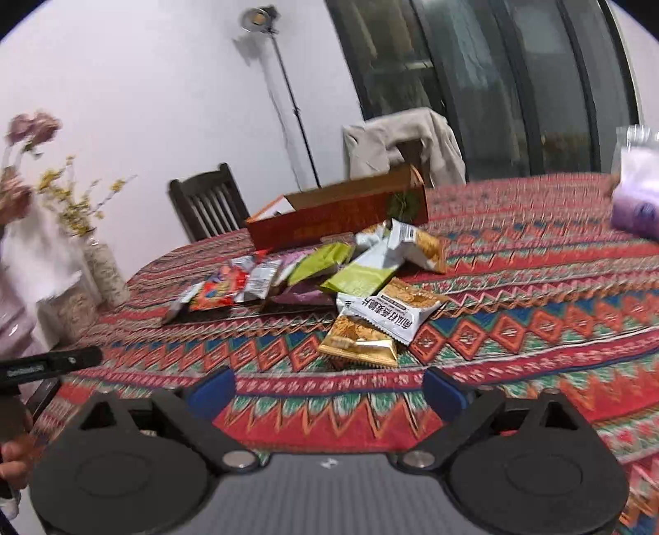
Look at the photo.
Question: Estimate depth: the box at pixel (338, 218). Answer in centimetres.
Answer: 51.5 cm

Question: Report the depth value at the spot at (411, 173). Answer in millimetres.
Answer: 630 mm

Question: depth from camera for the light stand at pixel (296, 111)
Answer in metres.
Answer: 1.652 m

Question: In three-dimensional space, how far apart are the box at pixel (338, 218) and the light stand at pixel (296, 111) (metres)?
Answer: 1.550 m

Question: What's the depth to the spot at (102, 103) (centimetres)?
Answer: 61.3 cm

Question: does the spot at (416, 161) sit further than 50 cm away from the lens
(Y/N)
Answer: Y

